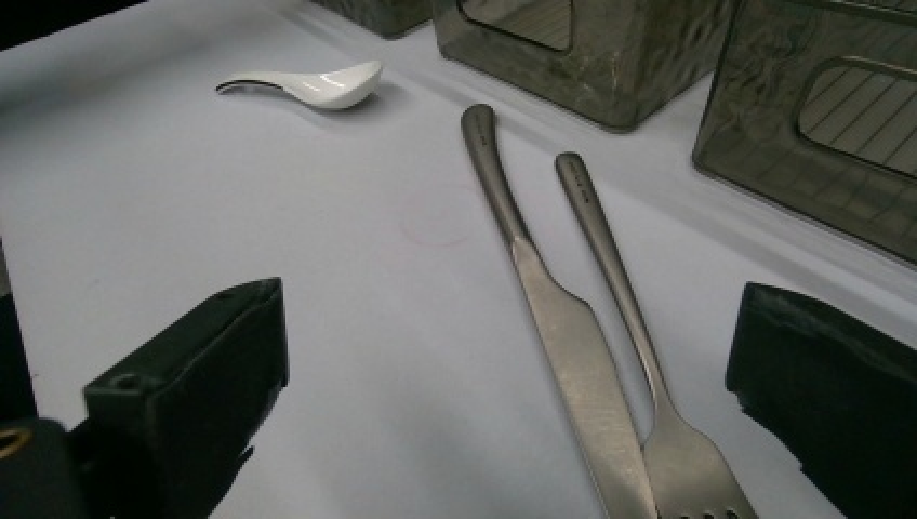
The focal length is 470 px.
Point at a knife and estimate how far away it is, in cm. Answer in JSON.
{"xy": [574, 344], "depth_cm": 15.9}
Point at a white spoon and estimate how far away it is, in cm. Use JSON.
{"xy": [331, 91], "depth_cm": 27.6}
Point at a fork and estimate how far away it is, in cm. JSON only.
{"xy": [699, 491], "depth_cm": 12.4}
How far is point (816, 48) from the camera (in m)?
0.147
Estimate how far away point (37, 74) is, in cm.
38.7
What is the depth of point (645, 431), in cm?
13.8
